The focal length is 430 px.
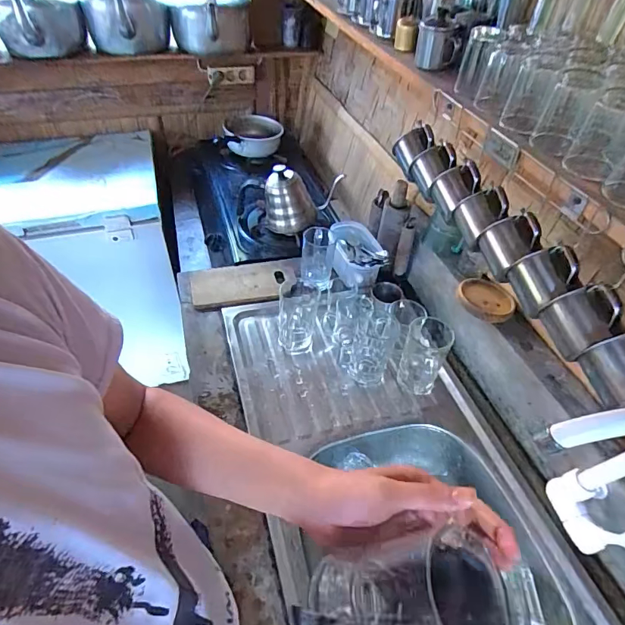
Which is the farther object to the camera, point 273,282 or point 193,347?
point 273,282

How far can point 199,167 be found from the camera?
4.637ft

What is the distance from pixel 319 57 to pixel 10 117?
93.7cm

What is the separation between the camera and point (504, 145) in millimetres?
541

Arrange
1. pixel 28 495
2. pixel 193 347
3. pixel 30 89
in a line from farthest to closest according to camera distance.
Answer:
pixel 30 89 → pixel 193 347 → pixel 28 495

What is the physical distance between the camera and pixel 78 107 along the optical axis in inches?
49.58

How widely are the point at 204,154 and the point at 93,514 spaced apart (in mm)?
1330

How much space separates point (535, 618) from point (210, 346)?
2.048ft

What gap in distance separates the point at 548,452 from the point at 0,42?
148.0 cm

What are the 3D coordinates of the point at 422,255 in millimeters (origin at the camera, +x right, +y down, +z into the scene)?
(236, -122, 918)

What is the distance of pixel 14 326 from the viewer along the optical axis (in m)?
0.24

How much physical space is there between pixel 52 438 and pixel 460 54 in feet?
2.34

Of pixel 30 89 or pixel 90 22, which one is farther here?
pixel 30 89

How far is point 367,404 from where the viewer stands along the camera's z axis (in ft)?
2.52

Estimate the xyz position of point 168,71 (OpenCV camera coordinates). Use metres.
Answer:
(-0.427, -0.714, 1.249)

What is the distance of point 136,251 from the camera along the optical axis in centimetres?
117.8

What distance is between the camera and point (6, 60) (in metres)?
1.08

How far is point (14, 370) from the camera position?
0.23 metres

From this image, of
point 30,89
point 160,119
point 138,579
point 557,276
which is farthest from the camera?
point 160,119

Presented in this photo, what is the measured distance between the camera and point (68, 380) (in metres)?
0.26

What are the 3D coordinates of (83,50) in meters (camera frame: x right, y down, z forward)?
(-0.613, -0.702, 1.125)

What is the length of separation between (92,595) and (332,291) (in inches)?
29.62

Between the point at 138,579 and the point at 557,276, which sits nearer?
the point at 138,579
